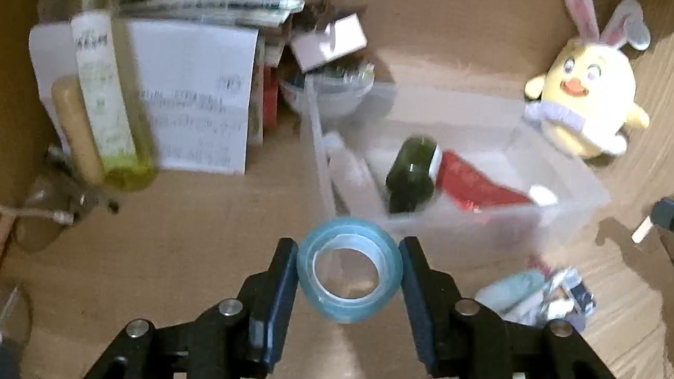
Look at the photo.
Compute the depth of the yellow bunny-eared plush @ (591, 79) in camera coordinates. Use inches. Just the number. 13.2
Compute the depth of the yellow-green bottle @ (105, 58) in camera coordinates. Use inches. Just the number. 6.5
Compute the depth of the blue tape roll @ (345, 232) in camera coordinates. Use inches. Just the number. 4.7
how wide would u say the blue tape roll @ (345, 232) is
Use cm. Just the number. 3.8
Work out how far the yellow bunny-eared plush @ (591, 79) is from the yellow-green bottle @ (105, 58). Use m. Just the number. 0.529
